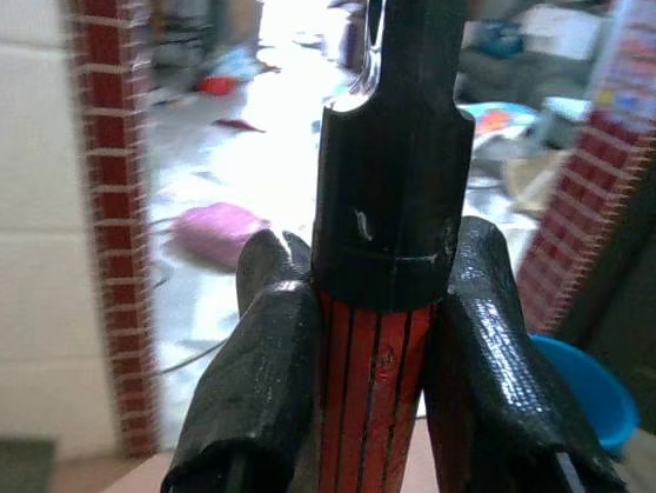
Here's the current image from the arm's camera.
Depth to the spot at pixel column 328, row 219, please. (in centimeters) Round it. 7 cm
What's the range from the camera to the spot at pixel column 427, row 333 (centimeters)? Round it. 7 cm
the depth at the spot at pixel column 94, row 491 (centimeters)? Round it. 86 cm
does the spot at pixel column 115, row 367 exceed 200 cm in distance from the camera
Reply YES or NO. NO
